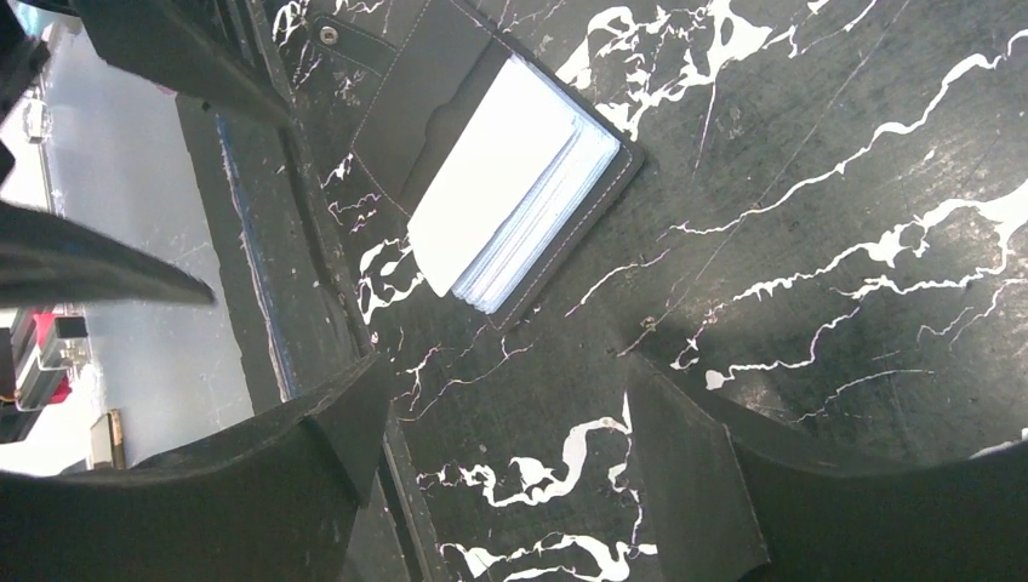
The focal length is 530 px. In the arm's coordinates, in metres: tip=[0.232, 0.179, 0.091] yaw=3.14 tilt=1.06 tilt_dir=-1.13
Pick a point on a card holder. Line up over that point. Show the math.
Card holder: pixel (455, 51)
Spot straight below the gripper: (627, 348)
Error right in the picture: about -0.081 m
Error up in the picture: about 0.142 m
Picture right, in the arm's axes = (cos(yaw), sin(yaw)) = (cos(3.14), sin(3.14)) = (-1.000, 0.002)
Picture up, in the arm's axes = (-sin(yaw), cos(yaw)) = (-0.002, -1.000)
Move = error right * picture right + error up * picture up = -0.081 * (-1.000, 0.002) + 0.142 * (-0.002, -1.000) = (0.081, -0.142) m
New position = tip + move = (0.232, 0.179) + (0.081, -0.142) = (0.313, 0.037) m
Distance to move = sqrt(0.081^2 + (-0.142)^2) = 0.163 m
Lined up to begin with (within 0.02 m)? 0.163 >= 0.02, so no
